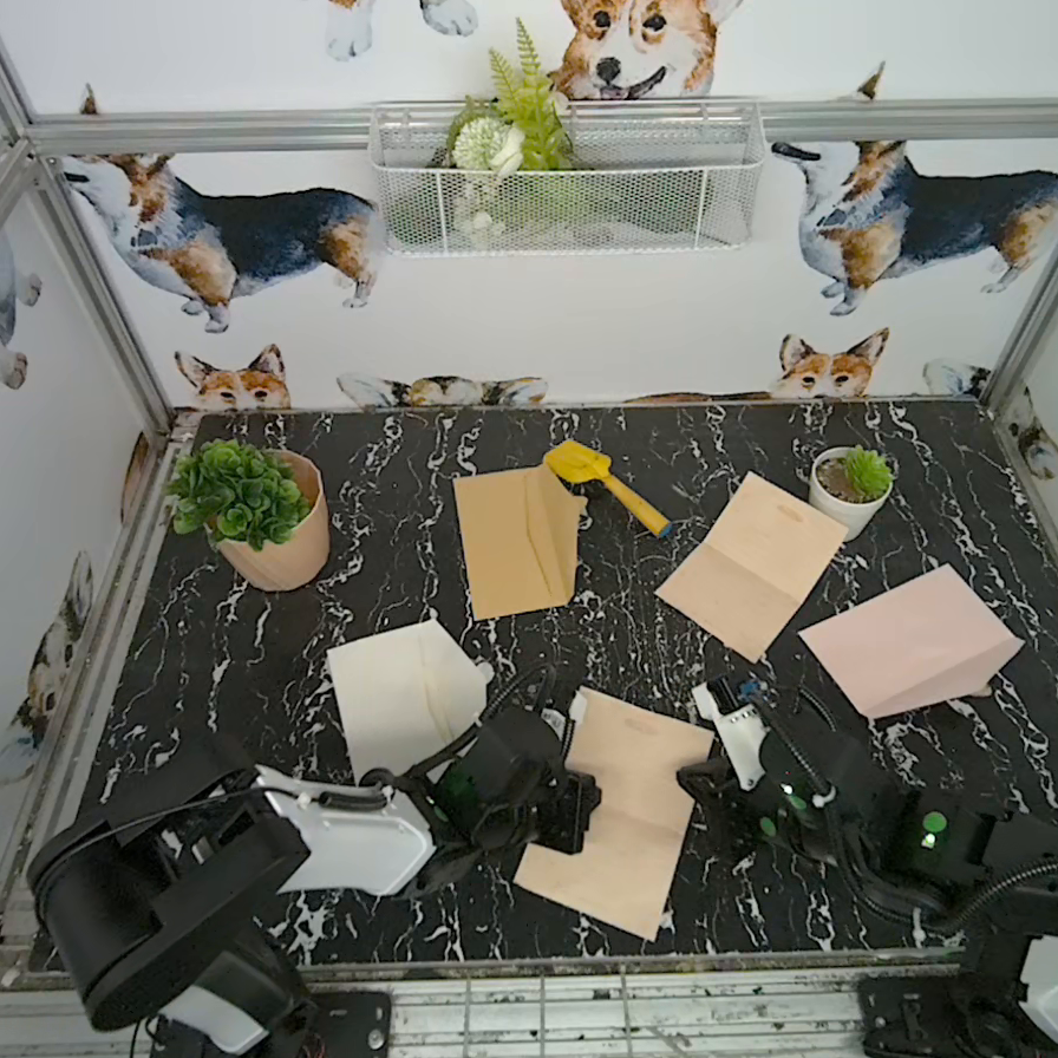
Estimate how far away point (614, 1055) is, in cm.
75.0
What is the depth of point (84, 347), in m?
1.110
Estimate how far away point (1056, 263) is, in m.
1.098
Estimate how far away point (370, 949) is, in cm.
80.3
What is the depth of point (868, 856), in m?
0.615
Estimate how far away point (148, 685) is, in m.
0.975
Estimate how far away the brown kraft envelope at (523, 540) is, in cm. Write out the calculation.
Physical size ≈ 14.9 cm
Edge pixels: (463, 549), (583, 532)
Size in pixels = √((583 - 463)² + (549 - 532)²) = 121 px
Focal length ≈ 880 px
Distance = focal length · physical size / size in pixels = 880 · 14.9 / 121 = 108.4 cm
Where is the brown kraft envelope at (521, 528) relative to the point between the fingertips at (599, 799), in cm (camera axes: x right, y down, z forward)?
-8.4, -26.1, 22.2
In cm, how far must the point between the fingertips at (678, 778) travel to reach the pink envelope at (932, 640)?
38.6
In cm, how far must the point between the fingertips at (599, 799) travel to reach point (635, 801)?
3.8
